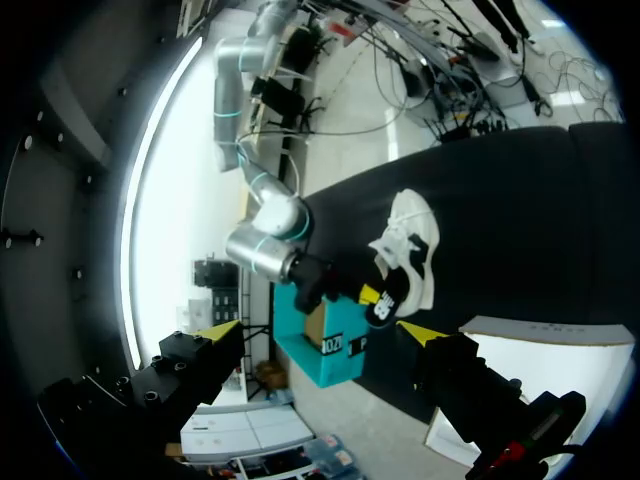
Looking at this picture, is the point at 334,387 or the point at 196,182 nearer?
the point at 334,387

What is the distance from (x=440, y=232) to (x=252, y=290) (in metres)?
3.23

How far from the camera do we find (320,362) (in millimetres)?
652

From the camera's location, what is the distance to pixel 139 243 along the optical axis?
88.34 inches

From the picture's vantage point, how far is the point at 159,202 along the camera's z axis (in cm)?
238.9

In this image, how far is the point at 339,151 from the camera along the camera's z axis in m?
2.16

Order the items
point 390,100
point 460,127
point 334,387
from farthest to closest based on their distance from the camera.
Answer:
point 334,387
point 390,100
point 460,127

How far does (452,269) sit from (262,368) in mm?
3456

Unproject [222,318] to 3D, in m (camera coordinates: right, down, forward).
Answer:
(-1.368, 1.023, 2.612)

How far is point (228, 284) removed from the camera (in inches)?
105.04

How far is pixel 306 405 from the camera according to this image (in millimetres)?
2340

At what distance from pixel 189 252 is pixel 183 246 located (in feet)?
0.42

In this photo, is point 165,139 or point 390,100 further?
point 165,139

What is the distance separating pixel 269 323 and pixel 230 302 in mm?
966

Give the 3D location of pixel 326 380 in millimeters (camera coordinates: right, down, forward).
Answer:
(18, 382, 511)

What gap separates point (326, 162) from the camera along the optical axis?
7.818 feet

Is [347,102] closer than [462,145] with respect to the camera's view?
No

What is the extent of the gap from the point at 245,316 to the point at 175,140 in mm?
3085

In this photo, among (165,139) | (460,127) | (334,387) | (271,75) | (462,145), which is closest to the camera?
(462,145)

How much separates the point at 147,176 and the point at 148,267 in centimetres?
135.9

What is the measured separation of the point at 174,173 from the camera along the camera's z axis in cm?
248.7

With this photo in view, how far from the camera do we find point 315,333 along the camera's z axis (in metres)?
0.83

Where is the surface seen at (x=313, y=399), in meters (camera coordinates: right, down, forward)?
(-0.087, 1.996, 2.210)
